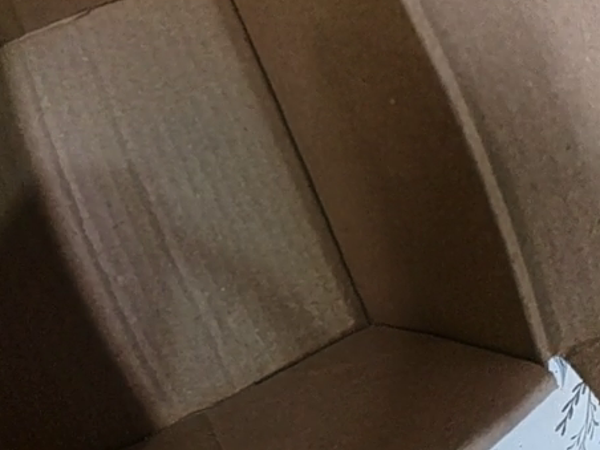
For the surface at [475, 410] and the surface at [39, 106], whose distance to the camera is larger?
Farther: the surface at [39, 106]
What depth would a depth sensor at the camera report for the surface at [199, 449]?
Close to 3.2 inches.
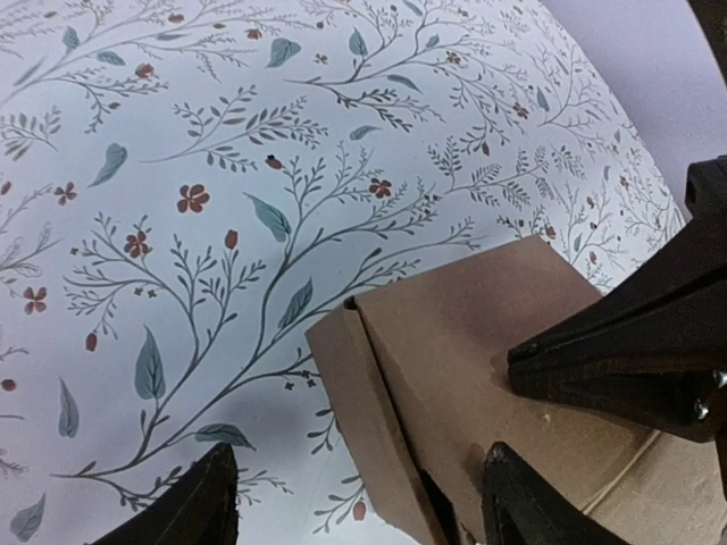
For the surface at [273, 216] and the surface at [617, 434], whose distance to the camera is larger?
Farther: the surface at [273, 216]
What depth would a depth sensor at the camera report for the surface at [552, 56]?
Close to 14.8 inches.
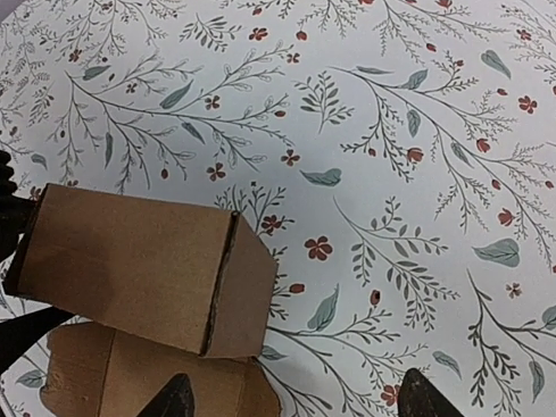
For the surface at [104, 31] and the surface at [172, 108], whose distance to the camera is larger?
Farther: the surface at [104, 31]
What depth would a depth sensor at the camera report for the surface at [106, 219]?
Close to 6.5 inches.
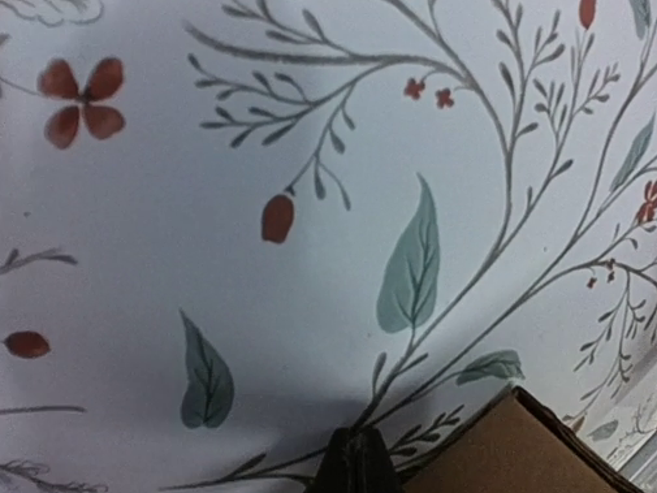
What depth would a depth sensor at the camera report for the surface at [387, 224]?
Close to 3.1 inches.
